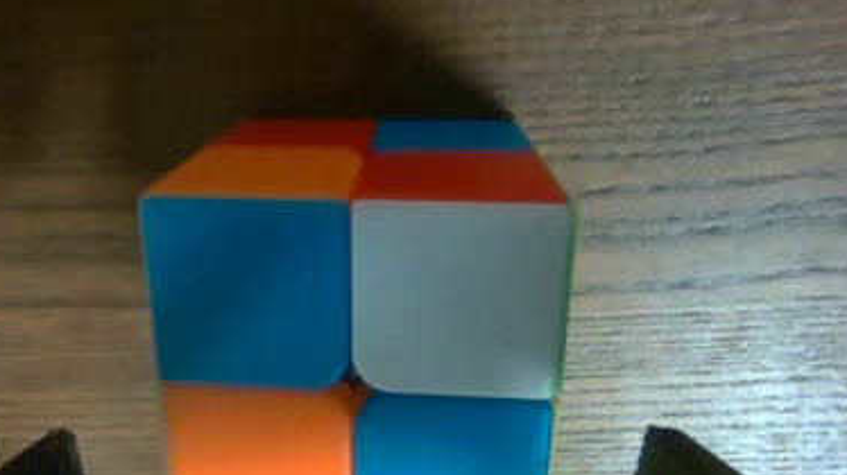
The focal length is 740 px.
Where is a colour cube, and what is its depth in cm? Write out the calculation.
Location: (361, 240)
Endpoints: (155, 322), (562, 344)
Size in pixels = √((562 − 155)² + (344 − 322)²) = 408 px
Physical size ≈ 4.8 cm
Depth = focal length × physical size / size in pixels = 740 × 4.8 / 408 = 8.7 cm
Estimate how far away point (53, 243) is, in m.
0.14
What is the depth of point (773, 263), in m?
0.13
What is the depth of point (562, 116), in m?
0.13
